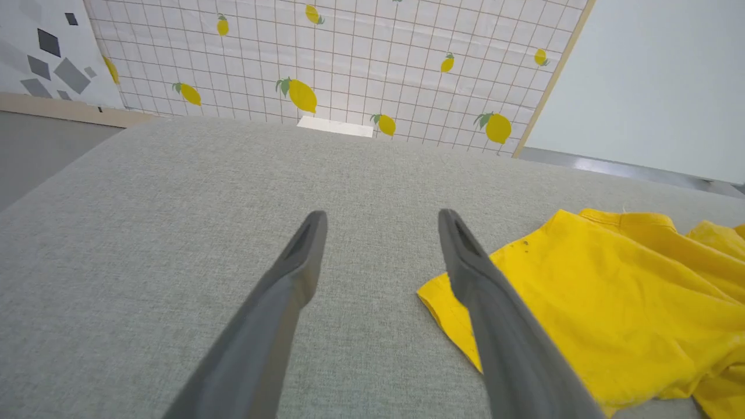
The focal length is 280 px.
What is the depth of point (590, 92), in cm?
92.2
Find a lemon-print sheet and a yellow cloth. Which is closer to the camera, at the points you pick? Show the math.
Lemon-print sheet: pixel (430, 70), depth ≈ 74.6 cm
Yellow cloth: pixel (630, 287), depth ≈ 19.8 cm
Compare the depths: 19.8 < 74.6
Closer: yellow cloth
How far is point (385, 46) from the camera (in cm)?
71.6
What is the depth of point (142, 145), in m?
0.291
